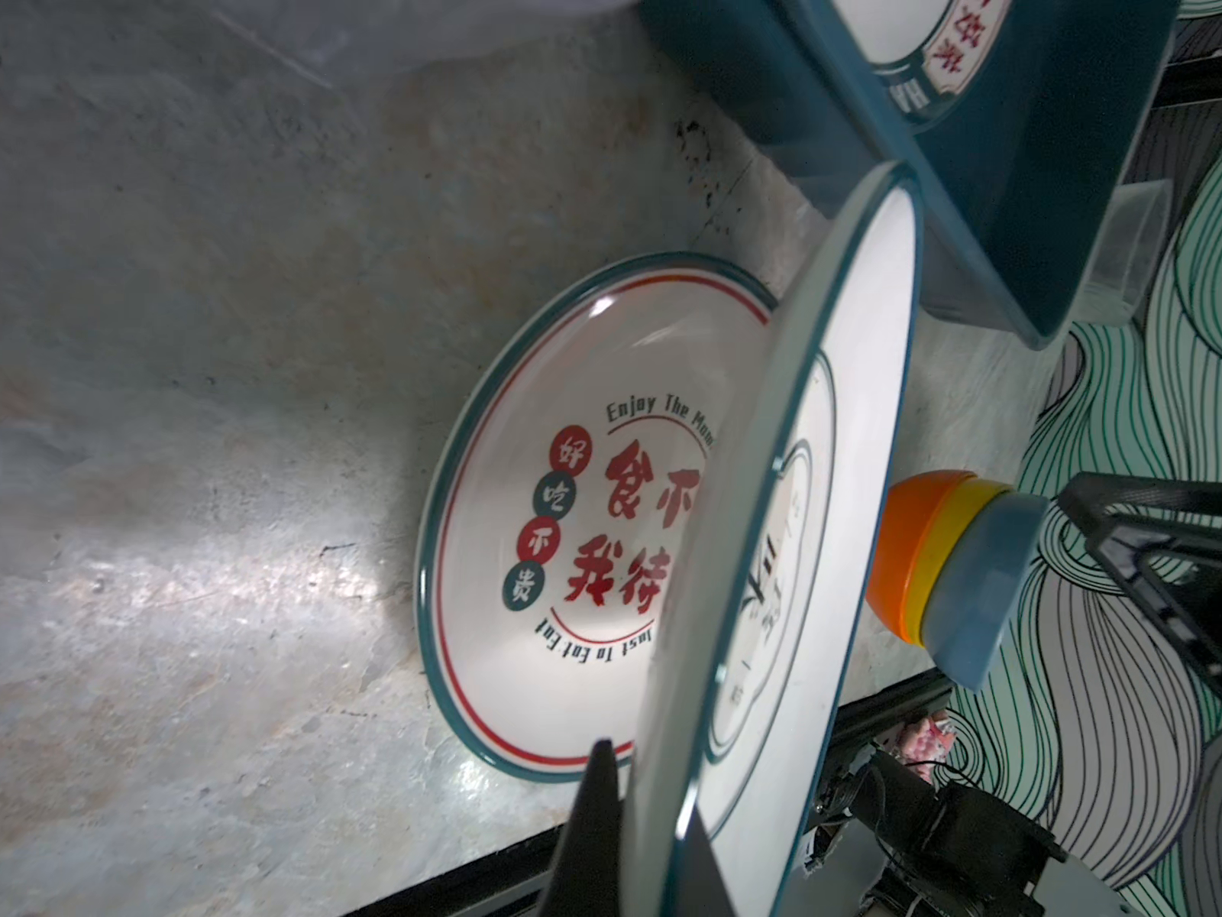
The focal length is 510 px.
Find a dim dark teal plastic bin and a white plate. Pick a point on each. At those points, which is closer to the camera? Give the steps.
Dim dark teal plastic bin: at (1016, 163), depth: about 33.7 cm
White plate: at (573, 466), depth: about 18.8 cm
Compare the depths: 18.8 < 33.7
Closer: white plate
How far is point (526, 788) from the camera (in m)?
0.226
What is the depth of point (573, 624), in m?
0.211
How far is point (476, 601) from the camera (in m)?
0.170
